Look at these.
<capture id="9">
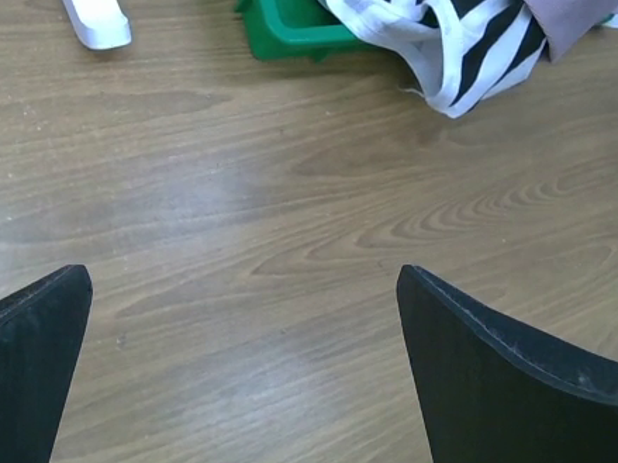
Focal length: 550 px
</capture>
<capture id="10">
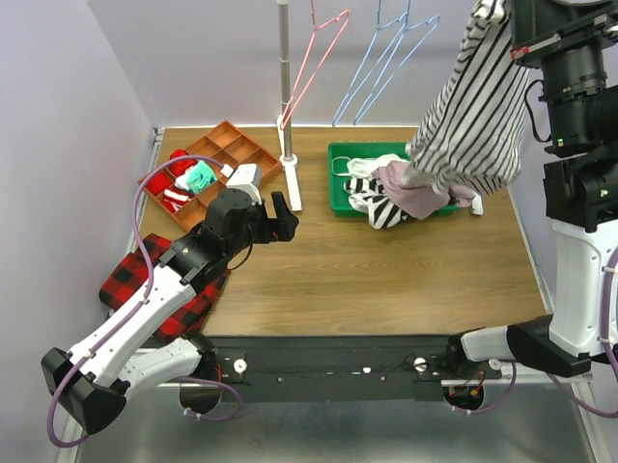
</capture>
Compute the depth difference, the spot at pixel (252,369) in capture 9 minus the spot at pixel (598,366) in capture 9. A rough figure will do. about 30cm
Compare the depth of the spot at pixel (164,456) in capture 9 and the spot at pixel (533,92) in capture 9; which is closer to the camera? the spot at pixel (164,456) in capture 9
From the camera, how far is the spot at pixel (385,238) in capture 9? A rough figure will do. about 45cm
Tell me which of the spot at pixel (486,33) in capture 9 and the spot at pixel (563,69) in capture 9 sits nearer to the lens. the spot at pixel (486,33) in capture 9
